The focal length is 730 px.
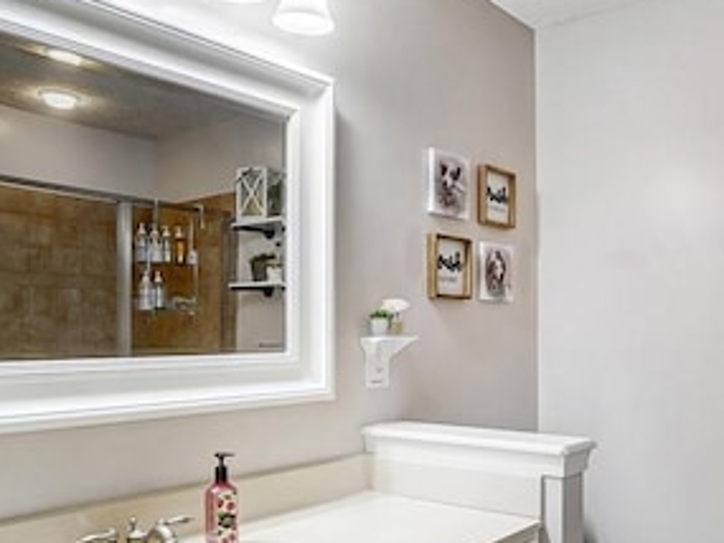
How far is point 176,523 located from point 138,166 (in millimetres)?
785

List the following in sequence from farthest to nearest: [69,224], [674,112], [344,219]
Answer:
[674,112]
[344,219]
[69,224]

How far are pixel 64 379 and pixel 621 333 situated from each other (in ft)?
6.24

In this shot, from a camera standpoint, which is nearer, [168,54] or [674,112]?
[168,54]

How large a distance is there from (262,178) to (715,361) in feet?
5.33

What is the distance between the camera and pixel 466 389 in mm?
2488

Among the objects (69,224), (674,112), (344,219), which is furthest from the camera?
(674,112)

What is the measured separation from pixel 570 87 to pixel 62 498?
89.8 inches

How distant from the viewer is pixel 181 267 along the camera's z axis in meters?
1.76

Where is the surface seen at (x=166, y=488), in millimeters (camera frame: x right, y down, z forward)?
(-426, 487, 1636)

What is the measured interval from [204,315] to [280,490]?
1.54ft

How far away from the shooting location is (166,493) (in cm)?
160

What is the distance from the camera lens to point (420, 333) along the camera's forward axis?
233 cm

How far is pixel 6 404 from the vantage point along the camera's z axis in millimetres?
1448

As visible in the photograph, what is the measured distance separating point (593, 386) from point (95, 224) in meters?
1.87

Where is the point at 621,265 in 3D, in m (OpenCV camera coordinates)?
(0.97, -0.02, 2.65)

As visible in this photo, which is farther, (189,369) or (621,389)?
(621,389)

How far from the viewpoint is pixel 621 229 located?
2662 mm

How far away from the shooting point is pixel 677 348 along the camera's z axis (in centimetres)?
248

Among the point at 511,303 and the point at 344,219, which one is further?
the point at 511,303

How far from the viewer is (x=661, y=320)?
2529 mm

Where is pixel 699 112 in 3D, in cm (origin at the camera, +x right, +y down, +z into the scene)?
(118, -55, 250)

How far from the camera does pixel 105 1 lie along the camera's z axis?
1.63 metres
